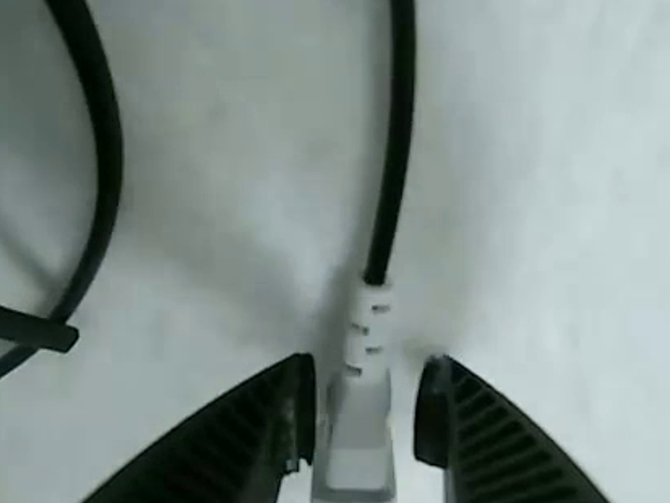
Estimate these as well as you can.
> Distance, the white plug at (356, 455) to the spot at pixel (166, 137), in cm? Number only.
5.9
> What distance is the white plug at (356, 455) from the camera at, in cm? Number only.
12.2
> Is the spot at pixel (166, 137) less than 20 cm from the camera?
yep
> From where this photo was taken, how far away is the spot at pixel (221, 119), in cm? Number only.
10.9
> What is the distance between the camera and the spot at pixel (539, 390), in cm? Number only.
12.6
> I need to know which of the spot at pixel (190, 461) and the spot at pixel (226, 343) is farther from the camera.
spot at pixel (226, 343)
